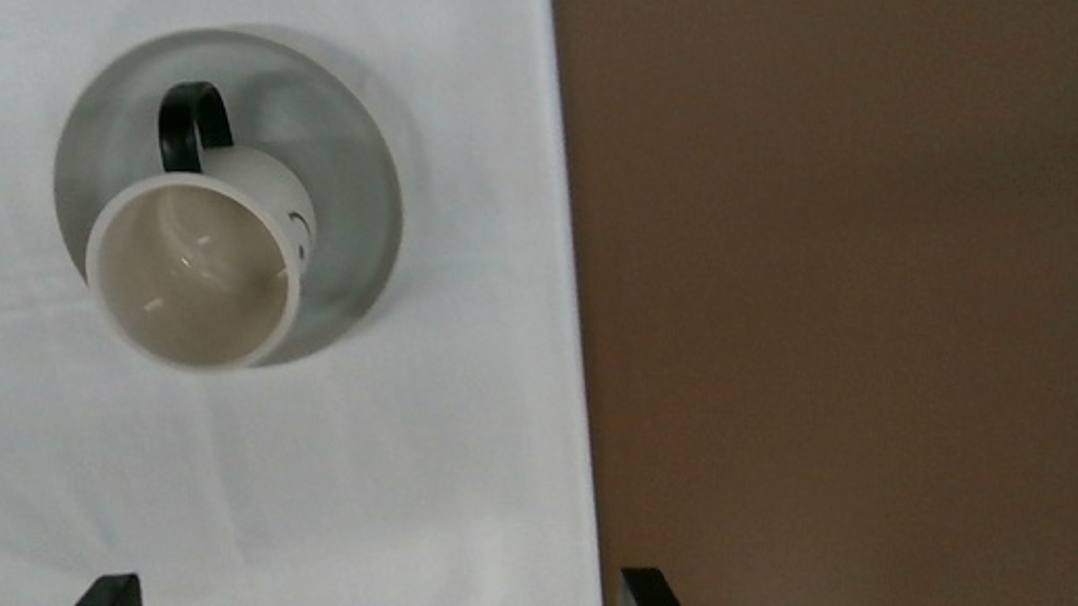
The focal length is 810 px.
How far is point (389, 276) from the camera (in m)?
0.450
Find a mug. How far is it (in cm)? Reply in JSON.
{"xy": [201, 251], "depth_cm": 44.5}
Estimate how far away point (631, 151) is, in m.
0.423
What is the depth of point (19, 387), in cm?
48.7
